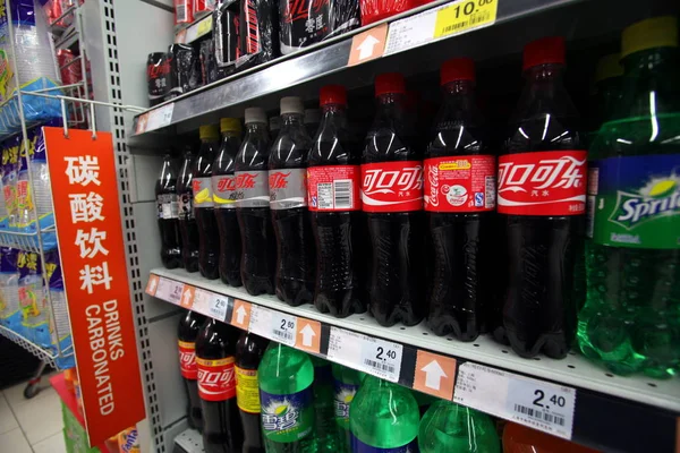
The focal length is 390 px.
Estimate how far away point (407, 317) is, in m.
0.344
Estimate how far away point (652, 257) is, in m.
0.264
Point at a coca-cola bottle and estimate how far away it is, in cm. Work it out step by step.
Position in the image: (543, 210)
Edge pixels: (541, 350), (545, 37)
Apparent size = sqrt((545 - 541)^2 + (350 - 37)^2) = 313 px
Actual size: about 22.4 cm
Depth = focal length * actual size / apparent size = 390 * 22.4 / 313 = 27.9 cm
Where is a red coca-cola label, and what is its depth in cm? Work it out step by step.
Position in the image: (543, 182)
Edge pixels: (499, 186), (585, 180)
Apparent size = sqrt((585 - 499)^2 + (186 - 180)^2) = 86 px
Actual size: about 5.9 cm
Depth = focal length * actual size / apparent size = 390 * 5.9 / 86 = 26.8 cm
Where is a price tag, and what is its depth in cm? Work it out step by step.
Position in the image: (517, 399)
Edge pixels: (458, 379), (572, 416)
Apparent size = sqrt((572 - 458)^2 + (416 - 379)^2) = 120 px
Actual size: about 7.8 cm
Depth = focal length * actual size / apparent size = 390 * 7.8 / 120 = 25.4 cm
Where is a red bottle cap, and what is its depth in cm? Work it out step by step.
Position in the image: (544, 52)
Edge pixels: (524, 58), (563, 45)
Apparent size = sqrt((563 - 524)^2 + (58 - 45)^2) = 41 px
Actual size: about 2.9 cm
Depth = focal length * actual size / apparent size = 390 * 2.9 / 41 = 27.6 cm
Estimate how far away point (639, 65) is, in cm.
26.3
